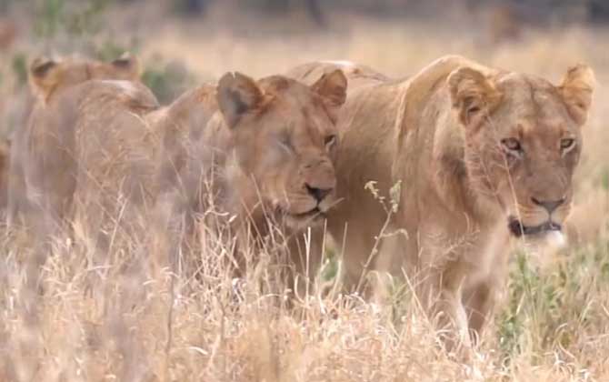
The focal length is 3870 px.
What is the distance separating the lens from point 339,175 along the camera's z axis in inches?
527

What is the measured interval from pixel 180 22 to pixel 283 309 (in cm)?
4287

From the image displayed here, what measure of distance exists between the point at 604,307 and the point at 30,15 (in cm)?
3547

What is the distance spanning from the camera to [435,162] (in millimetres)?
12281

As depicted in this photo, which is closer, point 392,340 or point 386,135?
point 392,340

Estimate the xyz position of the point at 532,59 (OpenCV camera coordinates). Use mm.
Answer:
(2220, -1281, 37719)

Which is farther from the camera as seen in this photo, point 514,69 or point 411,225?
point 514,69

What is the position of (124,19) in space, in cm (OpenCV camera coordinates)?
(-246, -235, 5306)

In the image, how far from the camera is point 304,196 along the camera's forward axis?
485 inches

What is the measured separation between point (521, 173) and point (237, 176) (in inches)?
52.9

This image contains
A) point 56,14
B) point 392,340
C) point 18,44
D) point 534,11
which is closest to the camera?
point 392,340

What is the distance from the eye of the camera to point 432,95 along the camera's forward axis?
12781 mm

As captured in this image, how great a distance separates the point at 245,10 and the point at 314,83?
43749 millimetres

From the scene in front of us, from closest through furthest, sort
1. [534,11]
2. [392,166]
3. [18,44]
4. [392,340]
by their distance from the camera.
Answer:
[392,340] → [392,166] → [18,44] → [534,11]

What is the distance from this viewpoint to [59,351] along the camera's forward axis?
10094 millimetres

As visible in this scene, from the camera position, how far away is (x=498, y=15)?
44.6m

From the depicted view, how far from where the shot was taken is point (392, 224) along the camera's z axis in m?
12.9

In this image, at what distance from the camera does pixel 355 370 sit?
10.6 meters

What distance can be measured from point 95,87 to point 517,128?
3723mm

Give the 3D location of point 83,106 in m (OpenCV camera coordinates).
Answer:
(-0.86, -0.33, 14.96)

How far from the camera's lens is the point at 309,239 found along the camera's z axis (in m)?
12.2

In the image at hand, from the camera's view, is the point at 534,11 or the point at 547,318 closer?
the point at 547,318

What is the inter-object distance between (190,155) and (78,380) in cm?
296
